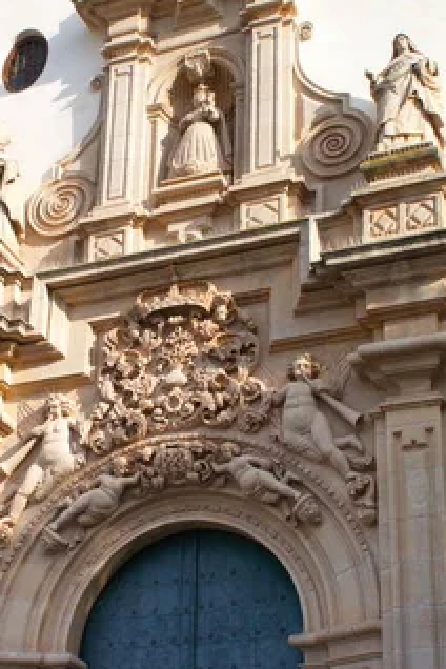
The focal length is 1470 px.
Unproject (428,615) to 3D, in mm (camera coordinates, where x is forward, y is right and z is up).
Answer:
(10255, 1436, -1966)

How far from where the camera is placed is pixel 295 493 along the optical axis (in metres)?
11.4

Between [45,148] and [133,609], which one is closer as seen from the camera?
[133,609]

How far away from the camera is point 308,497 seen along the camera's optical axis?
11359mm

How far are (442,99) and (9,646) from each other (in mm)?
5861

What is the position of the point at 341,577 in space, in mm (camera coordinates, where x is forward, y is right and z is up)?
(11037, 897, -1833)

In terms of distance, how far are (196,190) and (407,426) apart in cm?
332

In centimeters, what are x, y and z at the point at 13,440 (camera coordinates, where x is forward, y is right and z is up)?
(1271, -183, -93)

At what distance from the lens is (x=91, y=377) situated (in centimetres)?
1268

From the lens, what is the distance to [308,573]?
37.0 ft

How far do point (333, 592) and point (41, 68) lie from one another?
6696 millimetres

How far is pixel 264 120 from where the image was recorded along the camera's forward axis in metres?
13.2

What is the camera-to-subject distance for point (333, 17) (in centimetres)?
1371

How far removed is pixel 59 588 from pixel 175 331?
2367 mm

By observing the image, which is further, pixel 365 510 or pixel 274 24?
pixel 274 24

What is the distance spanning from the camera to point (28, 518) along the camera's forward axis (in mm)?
12233

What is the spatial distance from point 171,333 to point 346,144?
7.41ft

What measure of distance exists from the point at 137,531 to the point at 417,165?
3746mm

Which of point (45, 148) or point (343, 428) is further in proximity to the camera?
point (45, 148)

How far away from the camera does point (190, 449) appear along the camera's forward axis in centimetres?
1188

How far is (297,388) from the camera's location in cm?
1168
